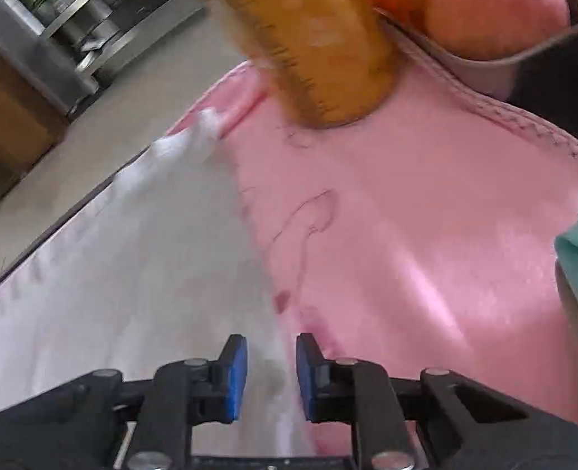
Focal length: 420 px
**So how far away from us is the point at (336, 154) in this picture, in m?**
0.230m

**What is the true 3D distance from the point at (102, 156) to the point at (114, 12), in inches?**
32.9in

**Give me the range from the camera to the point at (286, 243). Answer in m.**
0.211m

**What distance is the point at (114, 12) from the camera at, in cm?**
170.0cm

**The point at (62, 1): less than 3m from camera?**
yep

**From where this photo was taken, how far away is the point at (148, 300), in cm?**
24.1cm

